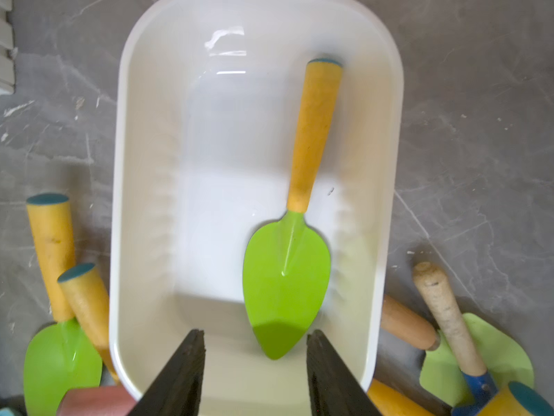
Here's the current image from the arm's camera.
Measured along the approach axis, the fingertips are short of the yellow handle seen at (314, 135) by 0.11 meters.
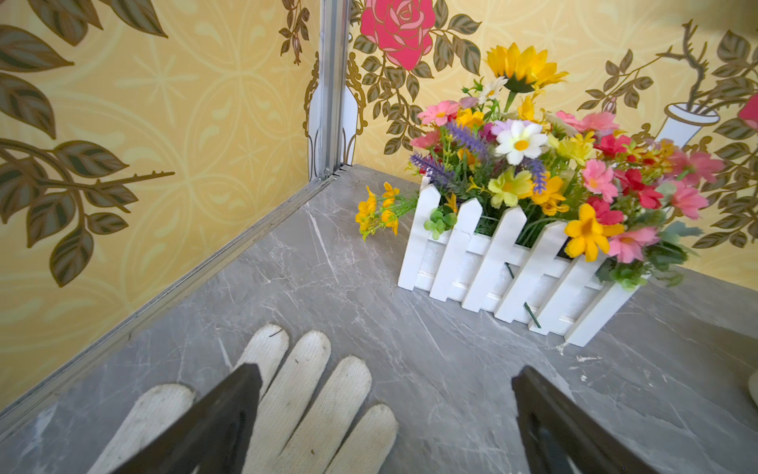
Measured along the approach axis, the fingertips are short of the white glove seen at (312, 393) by 0.06 meters.
